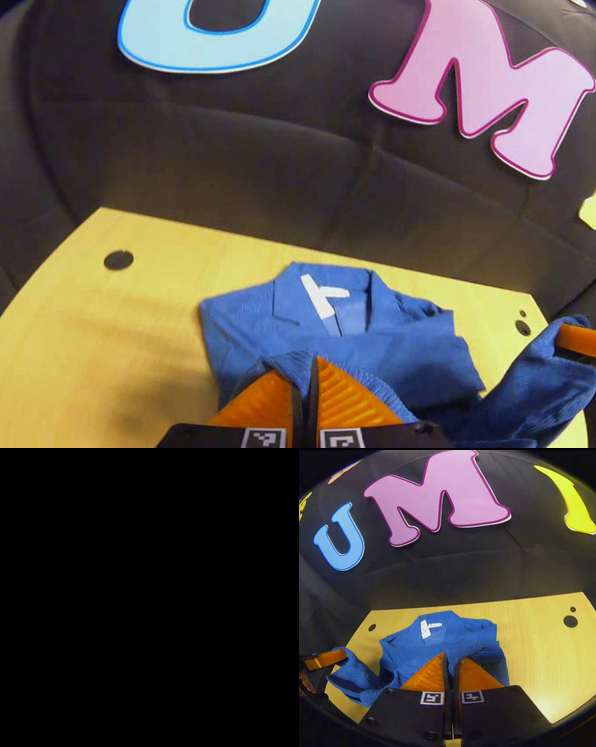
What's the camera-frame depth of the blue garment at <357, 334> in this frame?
390 millimeters from the camera.
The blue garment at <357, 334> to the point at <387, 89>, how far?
396 millimeters
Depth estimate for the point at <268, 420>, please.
Its depth is about 79 millimeters.
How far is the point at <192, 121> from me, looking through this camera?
Roughly 389 millimeters from the viewpoint.
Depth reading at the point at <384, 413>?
I'd say 78 millimeters.
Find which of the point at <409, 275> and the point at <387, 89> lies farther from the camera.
Farther: the point at <409, 275>
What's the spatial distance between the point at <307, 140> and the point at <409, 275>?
Close to 372 millimeters.
